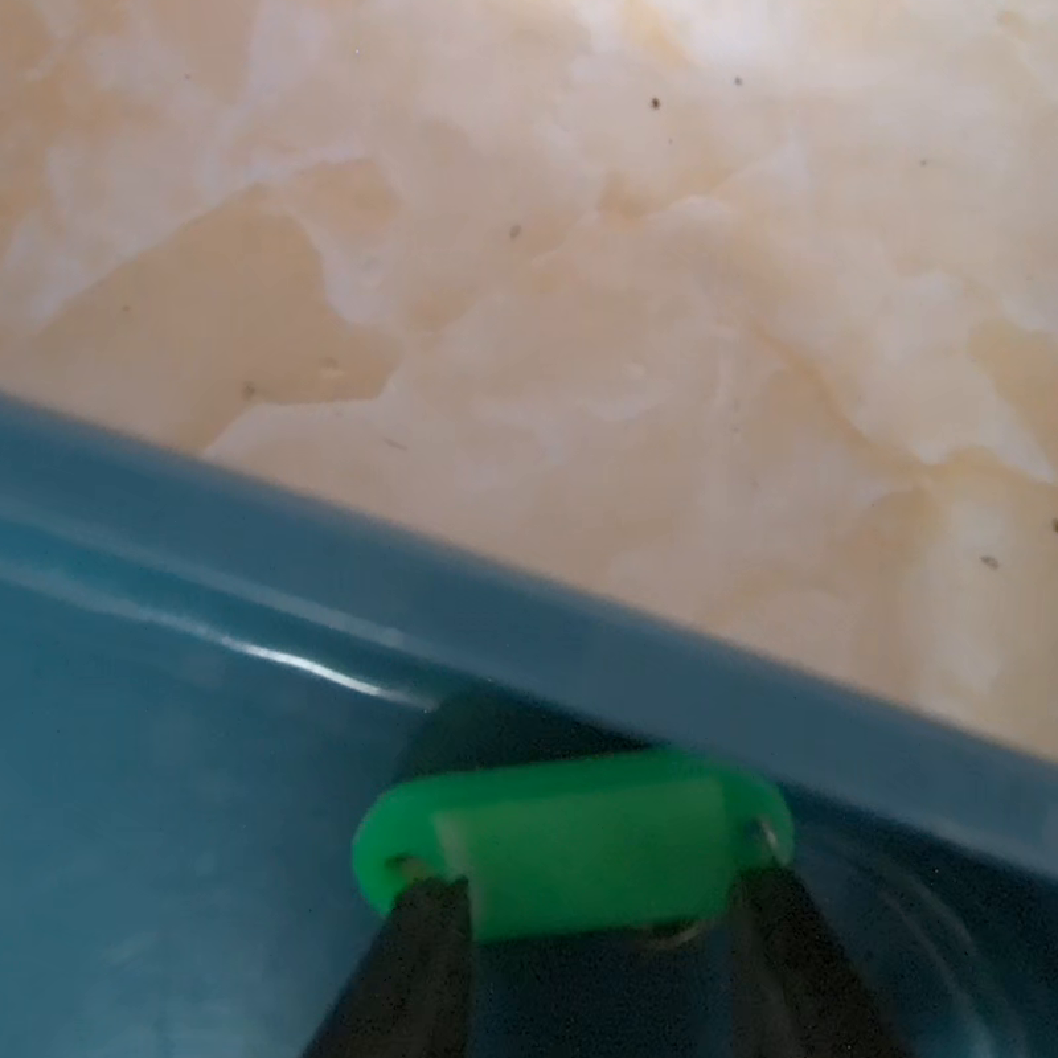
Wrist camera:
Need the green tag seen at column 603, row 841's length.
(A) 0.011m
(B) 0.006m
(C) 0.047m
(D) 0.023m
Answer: C
